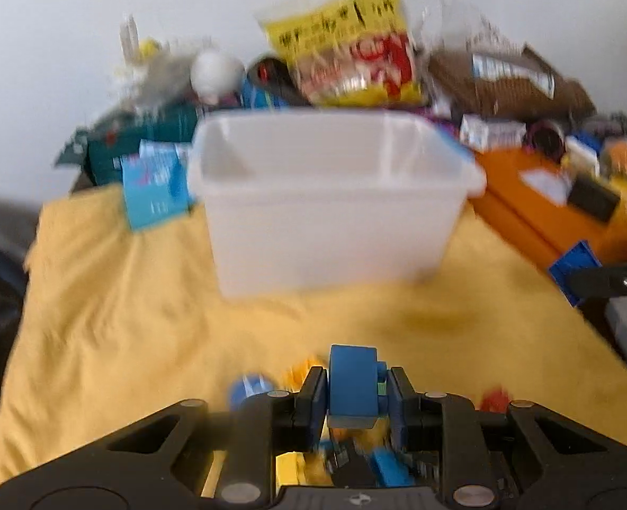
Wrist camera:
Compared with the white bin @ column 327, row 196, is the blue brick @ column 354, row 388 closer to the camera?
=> yep
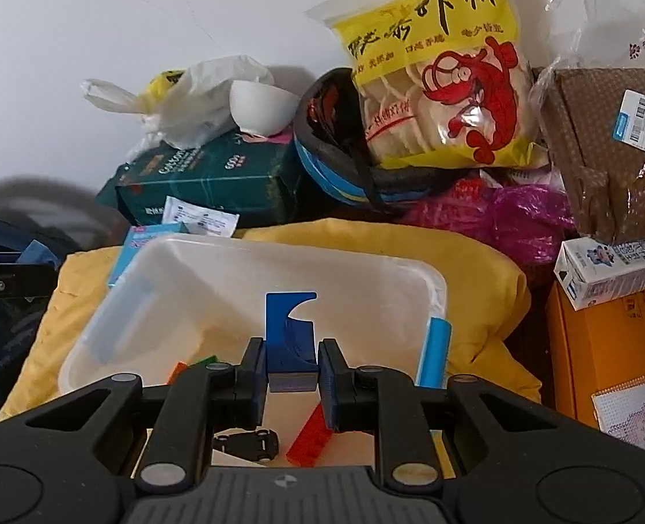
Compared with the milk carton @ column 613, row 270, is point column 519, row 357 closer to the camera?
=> nope
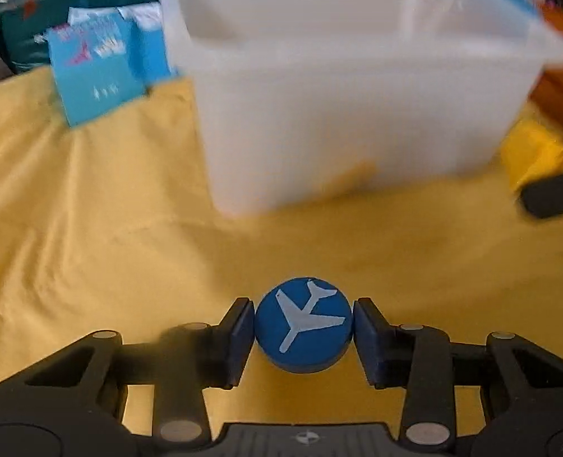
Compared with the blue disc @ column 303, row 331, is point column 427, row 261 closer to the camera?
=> nope
